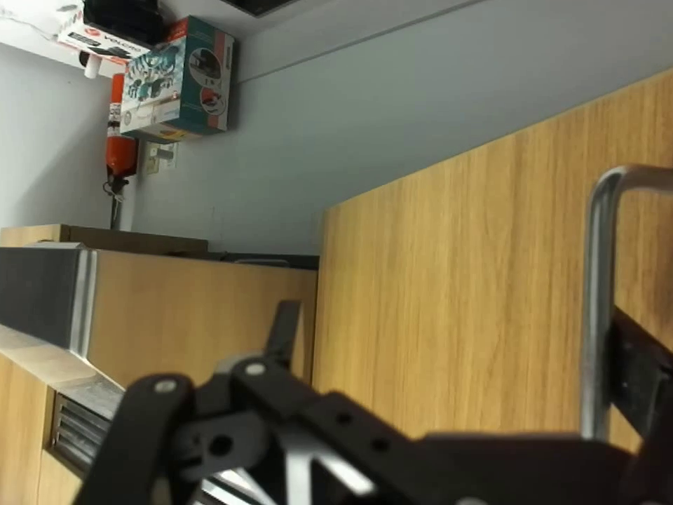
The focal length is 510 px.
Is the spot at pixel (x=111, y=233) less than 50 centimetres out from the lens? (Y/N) N
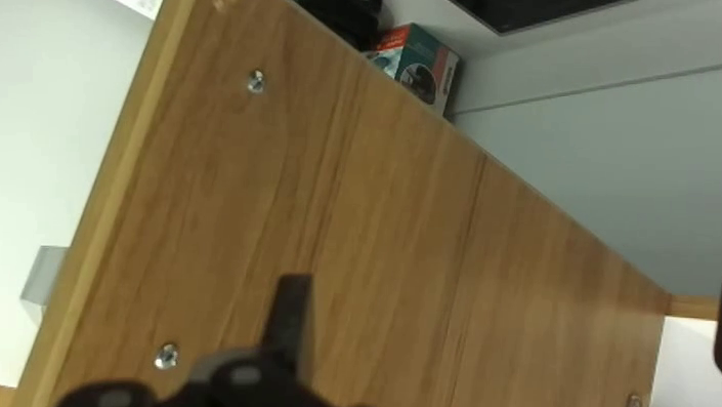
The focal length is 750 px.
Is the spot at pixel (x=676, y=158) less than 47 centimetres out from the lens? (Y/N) N
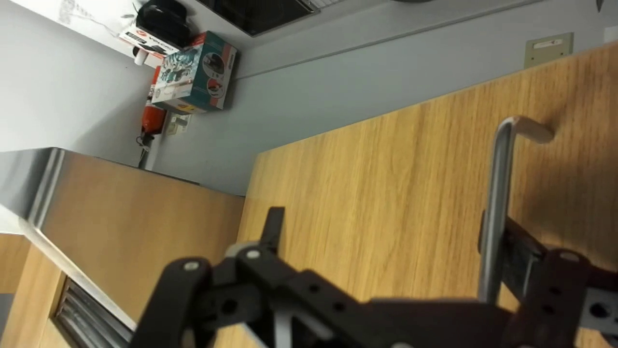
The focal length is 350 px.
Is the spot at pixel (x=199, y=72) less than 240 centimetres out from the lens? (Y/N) Y
